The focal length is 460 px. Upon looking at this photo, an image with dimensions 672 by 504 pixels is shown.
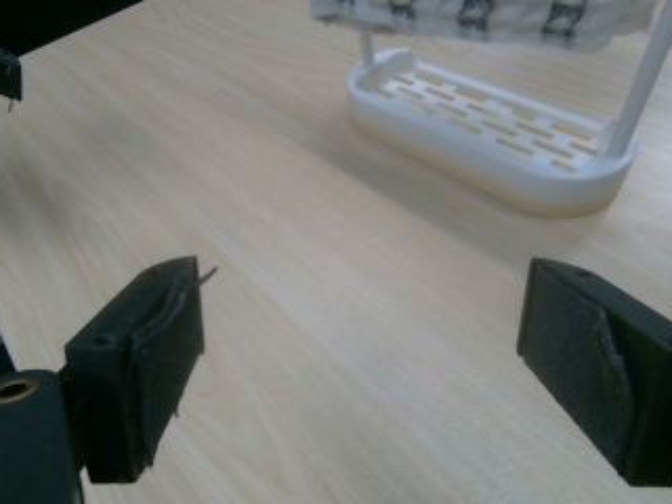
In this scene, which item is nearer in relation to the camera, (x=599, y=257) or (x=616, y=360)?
(x=616, y=360)

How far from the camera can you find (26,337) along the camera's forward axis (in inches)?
8.64

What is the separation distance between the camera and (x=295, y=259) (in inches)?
9.04

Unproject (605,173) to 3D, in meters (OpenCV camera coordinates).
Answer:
(0.119, -0.035, 0.206)

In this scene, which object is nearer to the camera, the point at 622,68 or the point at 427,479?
the point at 427,479

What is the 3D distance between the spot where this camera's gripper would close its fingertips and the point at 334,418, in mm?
86

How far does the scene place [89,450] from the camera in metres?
0.065

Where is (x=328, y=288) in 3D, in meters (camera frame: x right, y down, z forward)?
(-0.004, 0.017, 0.215)

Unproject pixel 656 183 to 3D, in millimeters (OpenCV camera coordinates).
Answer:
(159, -34, 231)

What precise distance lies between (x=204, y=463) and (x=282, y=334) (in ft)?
0.196

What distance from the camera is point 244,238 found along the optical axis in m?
0.243

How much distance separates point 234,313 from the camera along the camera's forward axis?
0.699 ft

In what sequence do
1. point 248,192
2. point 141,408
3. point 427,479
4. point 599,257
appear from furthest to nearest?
point 248,192
point 599,257
point 427,479
point 141,408

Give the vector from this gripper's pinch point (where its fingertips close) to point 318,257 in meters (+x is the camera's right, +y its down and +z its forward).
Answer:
(-0.014, -0.004, 0.116)

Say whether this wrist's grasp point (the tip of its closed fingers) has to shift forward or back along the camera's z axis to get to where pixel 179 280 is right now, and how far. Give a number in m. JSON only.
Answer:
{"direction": "back", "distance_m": 0.026}

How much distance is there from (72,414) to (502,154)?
21.1 centimetres

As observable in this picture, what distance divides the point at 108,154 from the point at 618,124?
303mm

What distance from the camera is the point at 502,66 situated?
315 mm

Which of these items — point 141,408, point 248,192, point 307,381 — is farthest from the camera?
point 248,192

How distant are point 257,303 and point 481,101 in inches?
7.00

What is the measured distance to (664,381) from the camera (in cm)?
6.7

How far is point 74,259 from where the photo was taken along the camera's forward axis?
0.250 m

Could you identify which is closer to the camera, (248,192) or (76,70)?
(248,192)

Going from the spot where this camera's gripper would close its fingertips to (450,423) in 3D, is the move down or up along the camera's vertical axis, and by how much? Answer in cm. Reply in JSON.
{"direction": "down", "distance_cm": 5.7}

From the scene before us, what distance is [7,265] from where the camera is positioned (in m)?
0.253

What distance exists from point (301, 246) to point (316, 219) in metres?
0.020

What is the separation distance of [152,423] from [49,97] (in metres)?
0.408
